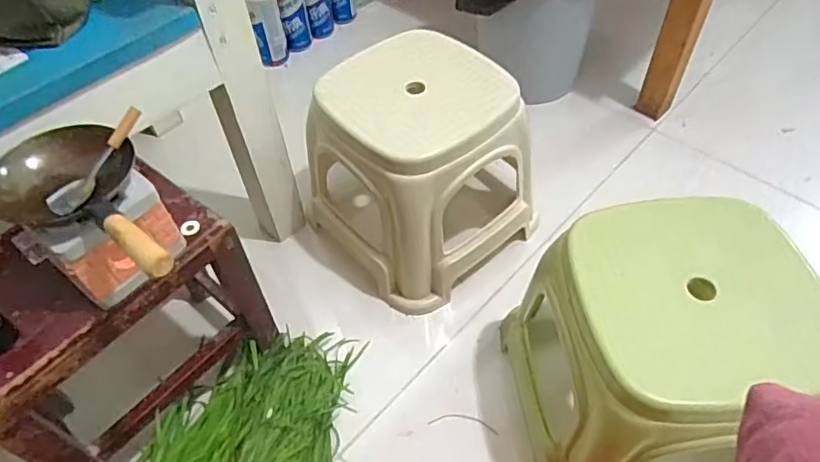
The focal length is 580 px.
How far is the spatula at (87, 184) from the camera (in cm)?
52.0
